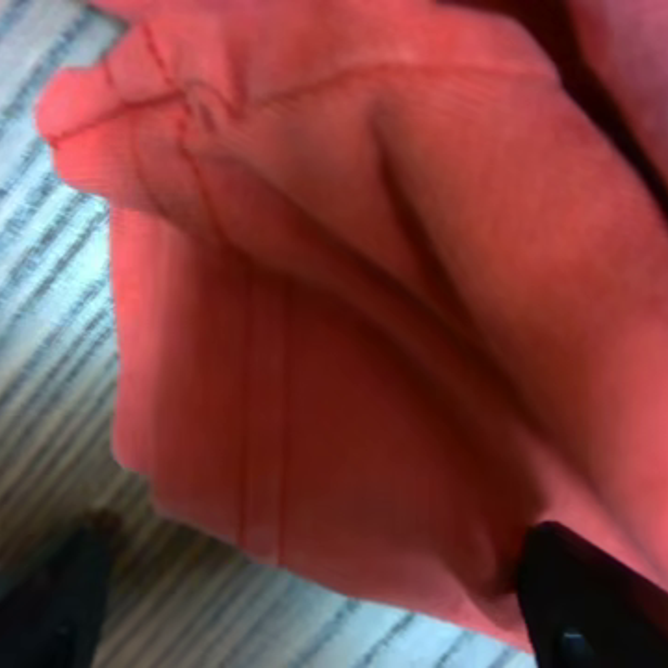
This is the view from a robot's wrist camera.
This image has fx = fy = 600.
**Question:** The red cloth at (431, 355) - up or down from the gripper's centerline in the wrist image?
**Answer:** up

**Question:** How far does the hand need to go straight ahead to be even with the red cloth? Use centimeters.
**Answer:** 0.8 cm

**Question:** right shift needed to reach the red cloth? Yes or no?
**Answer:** yes

